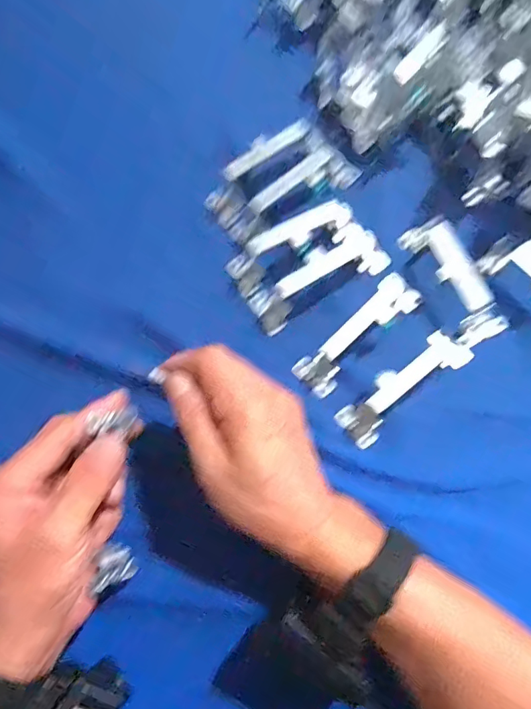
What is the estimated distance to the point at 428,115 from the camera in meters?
0.406

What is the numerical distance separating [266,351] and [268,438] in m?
0.112

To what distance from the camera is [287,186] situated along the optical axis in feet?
1.265

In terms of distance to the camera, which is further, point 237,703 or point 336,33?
point 336,33

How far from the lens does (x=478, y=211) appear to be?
39.1 centimetres

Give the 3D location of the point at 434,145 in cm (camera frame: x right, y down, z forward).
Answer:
(13.9, -16.6, 40.6)

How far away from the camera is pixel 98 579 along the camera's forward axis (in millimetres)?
297

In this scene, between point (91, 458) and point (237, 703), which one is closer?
point (91, 458)

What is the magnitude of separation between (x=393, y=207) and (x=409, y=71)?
0.094 m

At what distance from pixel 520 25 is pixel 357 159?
152mm

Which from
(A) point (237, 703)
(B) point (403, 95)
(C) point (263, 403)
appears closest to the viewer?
(C) point (263, 403)

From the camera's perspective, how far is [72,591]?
27.6 cm

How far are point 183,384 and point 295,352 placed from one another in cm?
10.4

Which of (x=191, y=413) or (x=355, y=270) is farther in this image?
(x=355, y=270)

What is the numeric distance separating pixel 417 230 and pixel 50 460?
31.1 cm

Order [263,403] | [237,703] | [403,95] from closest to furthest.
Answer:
[263,403]
[237,703]
[403,95]

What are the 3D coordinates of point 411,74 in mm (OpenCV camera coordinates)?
(113, -206, 387)

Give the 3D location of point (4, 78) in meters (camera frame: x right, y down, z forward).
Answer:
(-0.283, -0.299, 0.635)

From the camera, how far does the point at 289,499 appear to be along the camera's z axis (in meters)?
0.276

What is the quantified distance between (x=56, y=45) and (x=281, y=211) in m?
0.443

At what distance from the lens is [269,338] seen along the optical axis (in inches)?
14.93

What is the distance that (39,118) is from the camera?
0.654 meters

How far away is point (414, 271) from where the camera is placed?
15.17 inches
